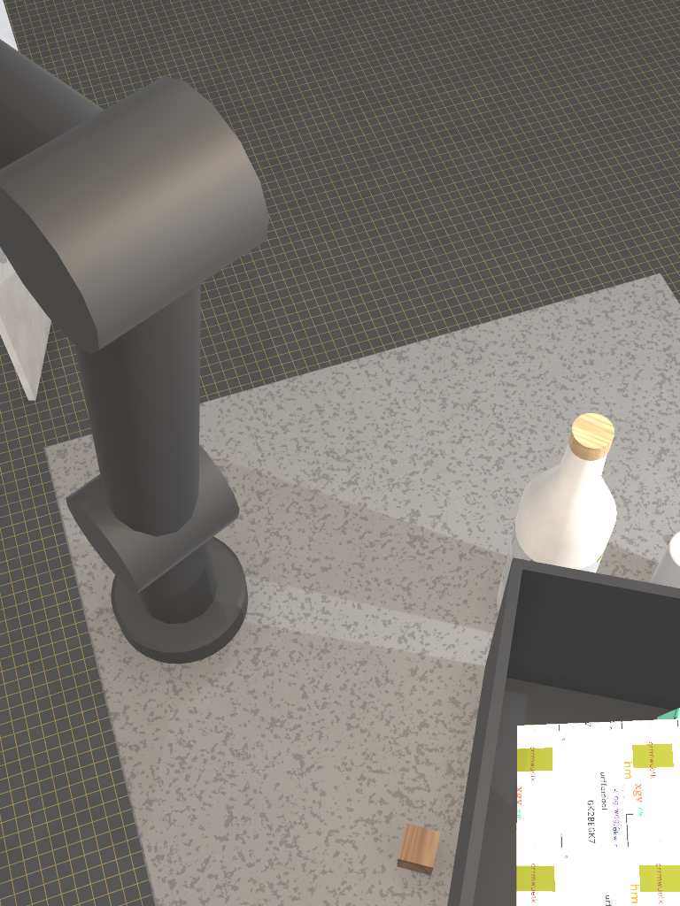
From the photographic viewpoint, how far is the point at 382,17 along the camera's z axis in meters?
2.842

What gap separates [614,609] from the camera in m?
0.887

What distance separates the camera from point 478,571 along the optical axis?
110.6 centimetres

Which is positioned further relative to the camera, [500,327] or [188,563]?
[500,327]

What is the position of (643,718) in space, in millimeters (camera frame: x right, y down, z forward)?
(266, 234, 1026)

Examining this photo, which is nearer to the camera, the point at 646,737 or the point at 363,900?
the point at 646,737

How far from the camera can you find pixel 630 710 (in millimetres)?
1030

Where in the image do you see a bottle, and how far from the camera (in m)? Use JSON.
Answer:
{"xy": [567, 505], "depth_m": 0.885}

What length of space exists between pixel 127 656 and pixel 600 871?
47.1cm

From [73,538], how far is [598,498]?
0.517m

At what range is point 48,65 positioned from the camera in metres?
2.767

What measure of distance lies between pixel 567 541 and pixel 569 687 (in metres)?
0.193

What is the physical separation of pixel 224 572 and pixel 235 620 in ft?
0.157

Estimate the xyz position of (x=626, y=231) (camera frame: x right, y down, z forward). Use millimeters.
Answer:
(606, -470, 2472)

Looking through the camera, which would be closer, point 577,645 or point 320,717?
point 577,645

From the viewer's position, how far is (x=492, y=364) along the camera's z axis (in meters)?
1.232

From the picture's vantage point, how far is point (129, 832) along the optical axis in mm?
1833

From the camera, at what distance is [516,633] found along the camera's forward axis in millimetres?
962
